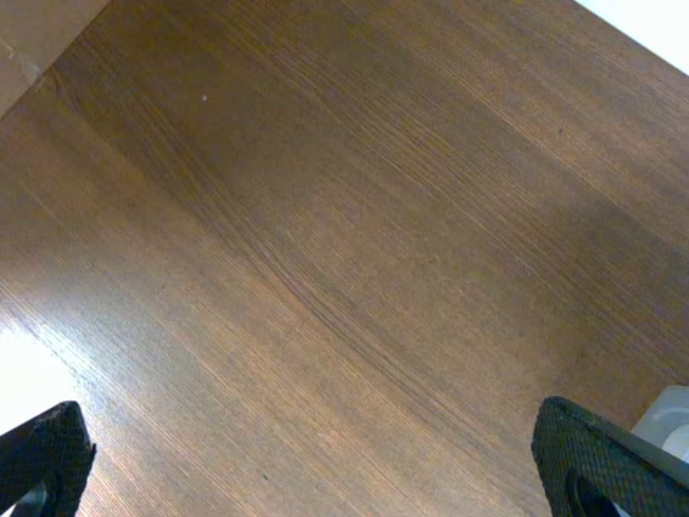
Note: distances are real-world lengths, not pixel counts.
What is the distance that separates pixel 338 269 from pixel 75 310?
10.73 inches

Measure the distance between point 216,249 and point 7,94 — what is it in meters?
0.291

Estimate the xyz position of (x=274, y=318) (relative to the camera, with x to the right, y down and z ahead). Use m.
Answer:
(-0.069, 0.058, 0.452)

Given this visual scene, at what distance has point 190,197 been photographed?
47.3cm

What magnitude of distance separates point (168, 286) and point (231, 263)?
0.225 ft

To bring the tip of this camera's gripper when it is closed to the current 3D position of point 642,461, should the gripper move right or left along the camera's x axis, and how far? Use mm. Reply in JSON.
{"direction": "right", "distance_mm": 50}

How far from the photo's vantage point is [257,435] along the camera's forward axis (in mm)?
437

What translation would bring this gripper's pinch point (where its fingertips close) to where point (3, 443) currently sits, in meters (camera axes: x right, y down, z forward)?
(-0.048, -0.005, -0.025)

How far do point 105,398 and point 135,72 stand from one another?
1.136 feet

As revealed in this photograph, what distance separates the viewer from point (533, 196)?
0.461 metres

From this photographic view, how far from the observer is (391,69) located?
486 millimetres

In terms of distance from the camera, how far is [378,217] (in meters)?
0.463

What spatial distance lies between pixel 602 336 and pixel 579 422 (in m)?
0.409

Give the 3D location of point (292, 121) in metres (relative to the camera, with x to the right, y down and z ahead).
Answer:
(-0.055, -0.142, 0.481)

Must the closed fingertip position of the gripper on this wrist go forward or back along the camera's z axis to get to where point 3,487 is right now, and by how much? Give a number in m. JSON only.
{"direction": "back", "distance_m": 0.028}

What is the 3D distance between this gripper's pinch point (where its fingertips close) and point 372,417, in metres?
0.361

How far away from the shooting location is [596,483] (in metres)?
0.080

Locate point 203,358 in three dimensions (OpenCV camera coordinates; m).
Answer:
(-0.139, 0.098, 0.449)

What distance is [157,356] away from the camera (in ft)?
1.479

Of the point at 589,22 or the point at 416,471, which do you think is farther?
the point at 589,22

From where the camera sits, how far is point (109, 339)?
455 millimetres

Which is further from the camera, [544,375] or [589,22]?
[589,22]

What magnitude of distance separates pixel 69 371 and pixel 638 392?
1.777ft

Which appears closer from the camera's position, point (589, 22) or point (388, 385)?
point (388, 385)

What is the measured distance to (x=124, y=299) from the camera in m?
0.460
